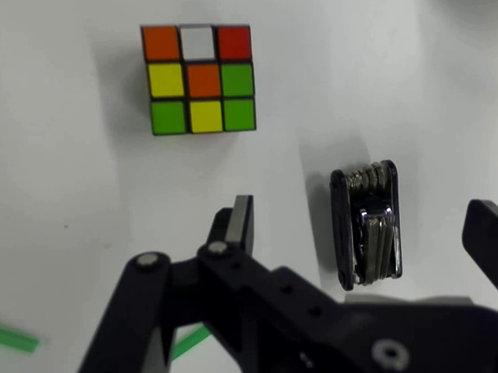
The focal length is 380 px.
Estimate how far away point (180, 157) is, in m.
0.250
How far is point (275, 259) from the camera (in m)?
0.275
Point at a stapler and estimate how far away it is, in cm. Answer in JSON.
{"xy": [375, 233], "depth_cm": 24.8}
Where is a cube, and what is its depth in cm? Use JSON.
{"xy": [202, 82], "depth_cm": 19.3}
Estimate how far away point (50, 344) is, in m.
0.251
